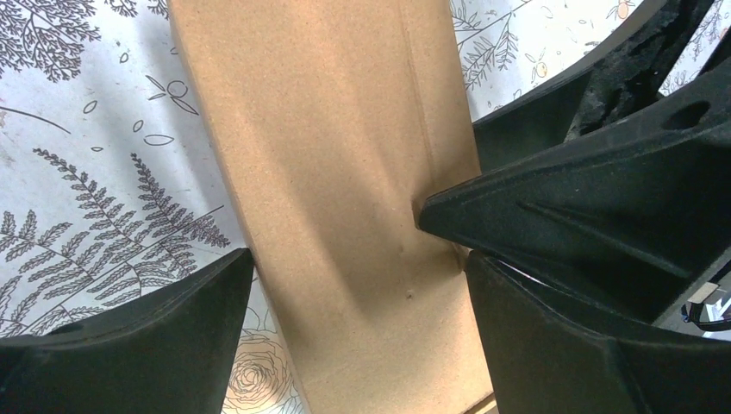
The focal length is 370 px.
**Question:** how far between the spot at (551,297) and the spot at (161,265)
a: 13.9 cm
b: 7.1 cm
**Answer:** a

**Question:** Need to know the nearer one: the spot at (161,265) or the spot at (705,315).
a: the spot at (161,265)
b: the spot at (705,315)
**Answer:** a

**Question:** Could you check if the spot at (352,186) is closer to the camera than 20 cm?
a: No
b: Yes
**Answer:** b

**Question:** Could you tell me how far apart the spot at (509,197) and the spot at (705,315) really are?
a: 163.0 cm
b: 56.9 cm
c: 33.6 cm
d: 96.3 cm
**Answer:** c

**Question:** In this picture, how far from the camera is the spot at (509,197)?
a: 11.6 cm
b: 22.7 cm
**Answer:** a

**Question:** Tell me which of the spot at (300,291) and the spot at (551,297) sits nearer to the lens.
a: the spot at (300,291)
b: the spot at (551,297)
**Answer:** b

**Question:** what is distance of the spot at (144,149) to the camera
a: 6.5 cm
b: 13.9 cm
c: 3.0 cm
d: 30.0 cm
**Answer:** b

